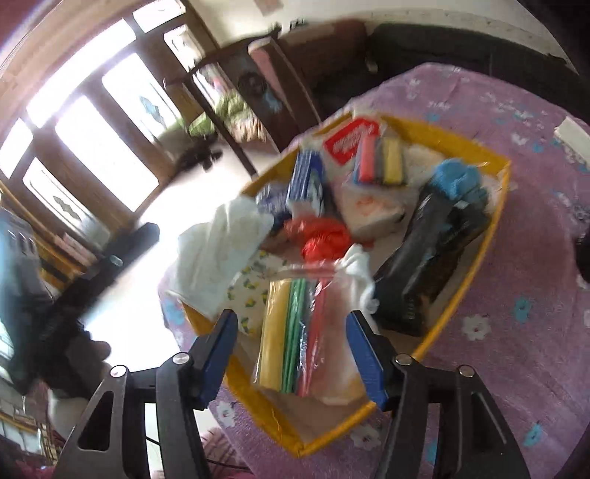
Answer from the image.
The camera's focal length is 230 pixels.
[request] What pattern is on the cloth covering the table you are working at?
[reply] It has a floral pattern with white and blue flowers on a purple background.
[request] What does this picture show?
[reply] It shows black gripper fingers in front of a yellow-edged bin of assorted packaged and soft items on a table indoors.
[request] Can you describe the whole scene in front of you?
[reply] A yellow-rimmed bin full of mixed packages, bags and soft items sits on a cloth-covered table, with black gripper parts reaching in from the bottom of the view. Another dark mechanical arm or gripper is at the left. Behind the table are a chair, dark seating and bright windows.
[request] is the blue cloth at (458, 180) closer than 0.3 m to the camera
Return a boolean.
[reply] True
